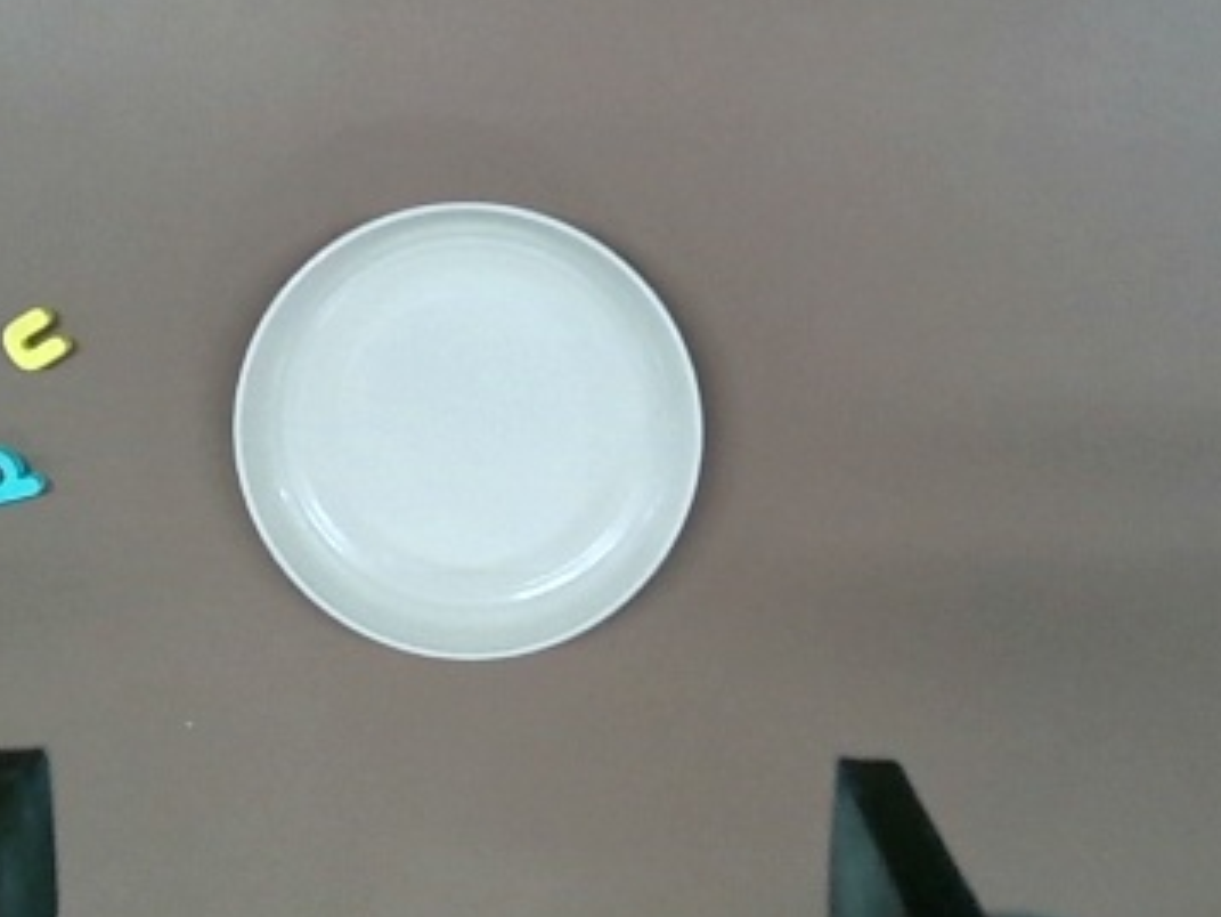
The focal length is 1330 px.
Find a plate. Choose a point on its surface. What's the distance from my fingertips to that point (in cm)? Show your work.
Where the fingertips would meet: pixel (454, 788), depth ~ 16.4 cm
Plate: pixel (470, 395), depth ~ 57.5 cm
Forward = object depth - fingertip depth = 57.5 - 16.4 = 41.1 cm
Right of the fingertips ~ -2.0 cm
Down from the fingertips ~ -2.1 cm
Straight-line distance = sqrt(forward**2 + right**2 + down**2) = sqrt(41.1**2 + (-2.0)**2 + (-2.1)**2) = 41.2 cm
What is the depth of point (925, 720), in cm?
59.3
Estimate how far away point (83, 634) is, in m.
0.601
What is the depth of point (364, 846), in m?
0.611
